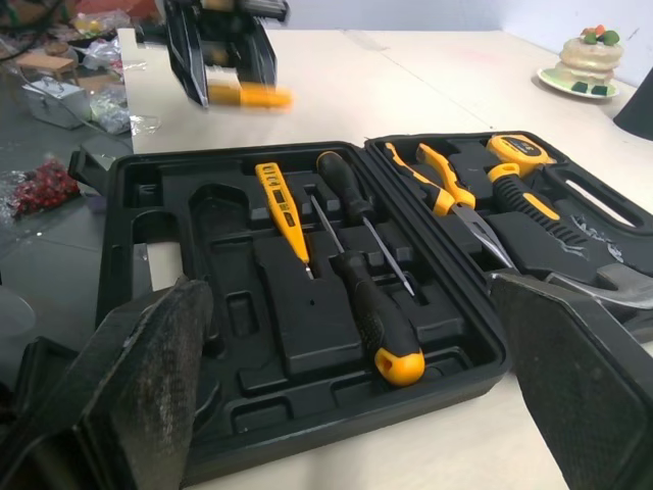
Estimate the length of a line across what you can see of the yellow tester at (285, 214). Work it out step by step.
Actual size ≈ 1.8 cm
Edge pixels: (273, 219), (297, 210)
Apparent size = sqrt((297 - 273)^2 + (219 - 210)^2) = 26 px
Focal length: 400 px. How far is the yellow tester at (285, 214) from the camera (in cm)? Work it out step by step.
Distance = focal length * actual size / apparent size = 400 * 1.8 / 26 = 27.7 cm
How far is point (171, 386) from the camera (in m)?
0.071
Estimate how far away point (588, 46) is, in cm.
57.2
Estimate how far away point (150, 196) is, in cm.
28.7
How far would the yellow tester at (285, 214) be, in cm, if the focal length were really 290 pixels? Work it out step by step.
Distance = focal length * actual size / apparent size = 290 * 1.8 / 26 = 20.1 cm
